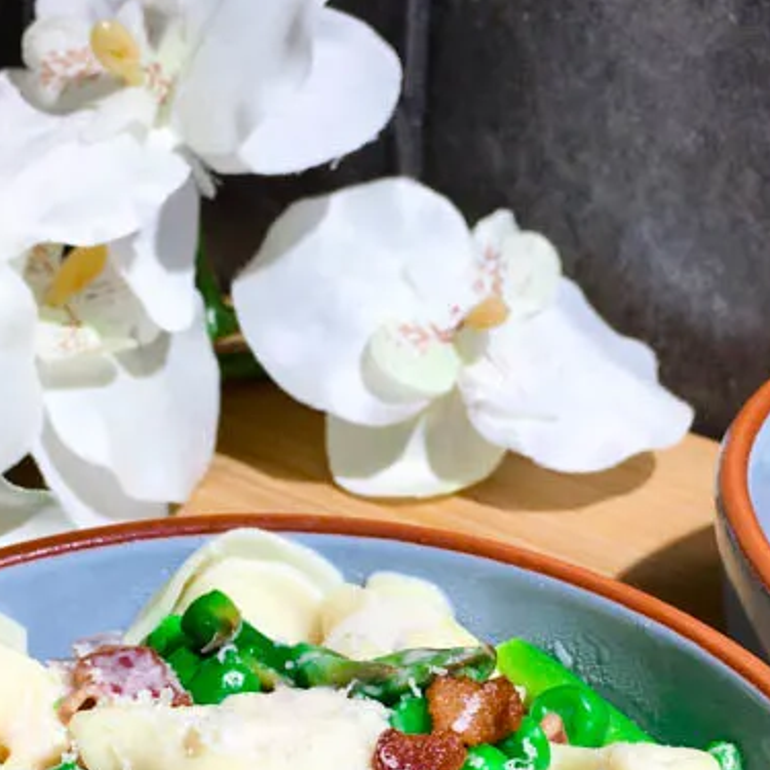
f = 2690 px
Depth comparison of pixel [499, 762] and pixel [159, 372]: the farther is pixel [159, 372].
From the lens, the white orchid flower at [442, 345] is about 18.4 inches away.
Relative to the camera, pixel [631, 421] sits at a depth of 18.5 inches.
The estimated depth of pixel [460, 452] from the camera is 18.7 inches.
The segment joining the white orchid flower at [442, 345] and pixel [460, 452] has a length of 0.8 inches.
